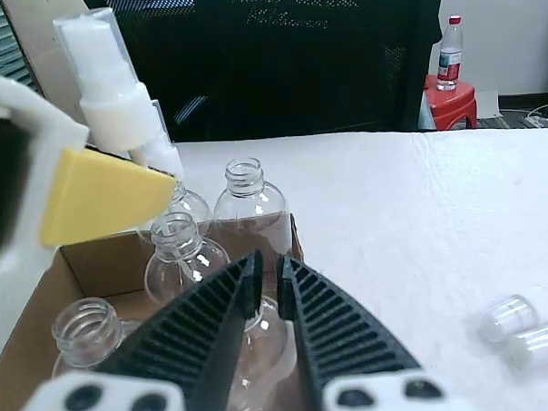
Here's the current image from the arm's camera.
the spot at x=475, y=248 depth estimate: 12.7 inches
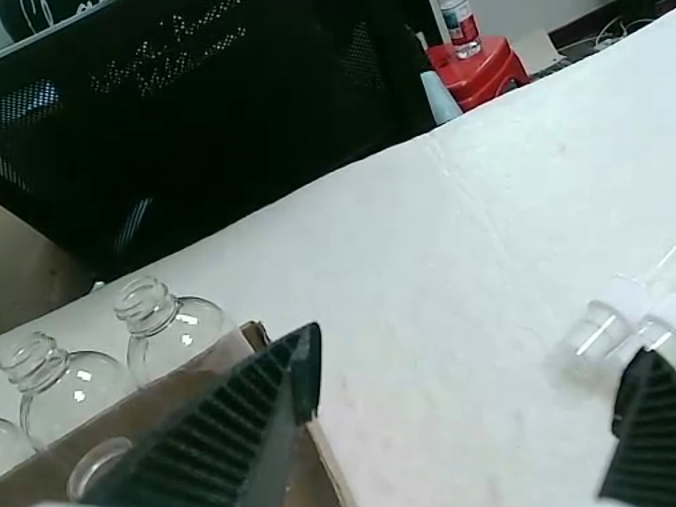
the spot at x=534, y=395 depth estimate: 10.4 inches
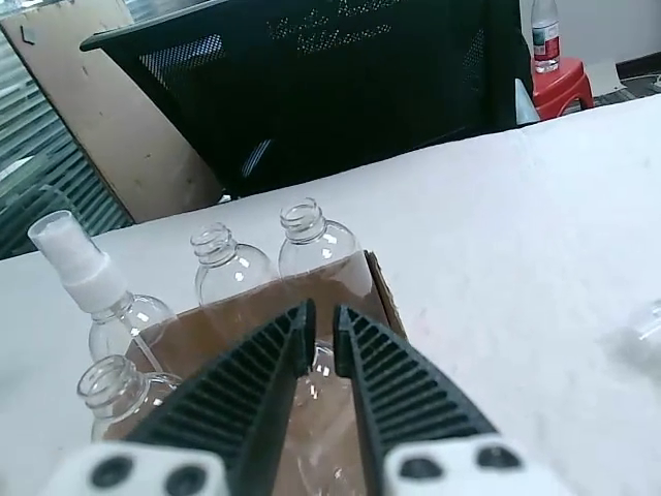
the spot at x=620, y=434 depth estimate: 8.5 inches
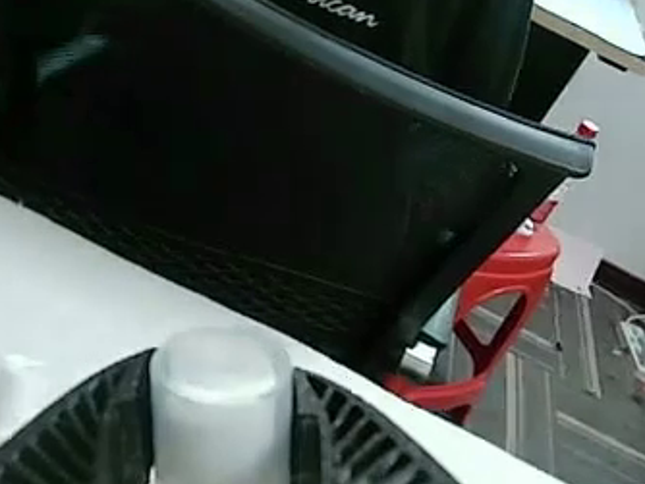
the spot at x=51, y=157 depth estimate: 33.9 inches
